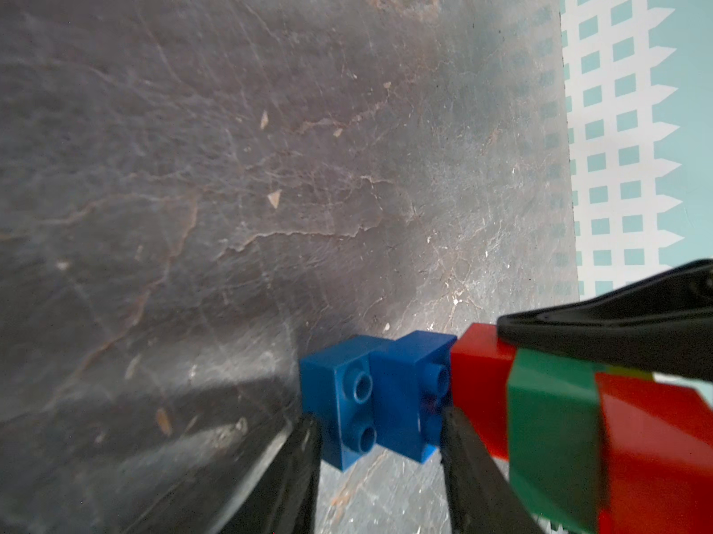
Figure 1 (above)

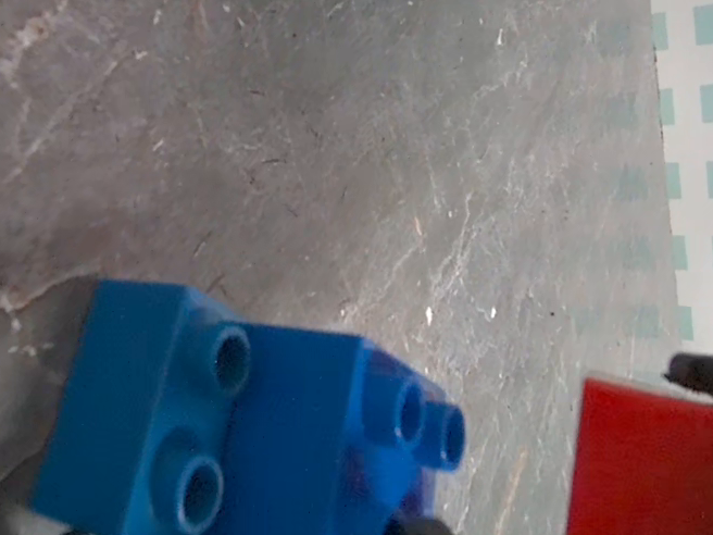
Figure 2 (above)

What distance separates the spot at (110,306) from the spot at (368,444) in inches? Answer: 1.6
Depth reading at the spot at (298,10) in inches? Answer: 6.2
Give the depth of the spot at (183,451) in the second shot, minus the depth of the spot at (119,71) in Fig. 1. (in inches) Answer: 1.0
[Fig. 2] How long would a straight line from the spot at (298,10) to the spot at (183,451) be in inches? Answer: 3.8
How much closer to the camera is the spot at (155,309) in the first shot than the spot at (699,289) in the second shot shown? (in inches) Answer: 24.4
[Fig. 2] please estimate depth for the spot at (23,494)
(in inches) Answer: 3.9
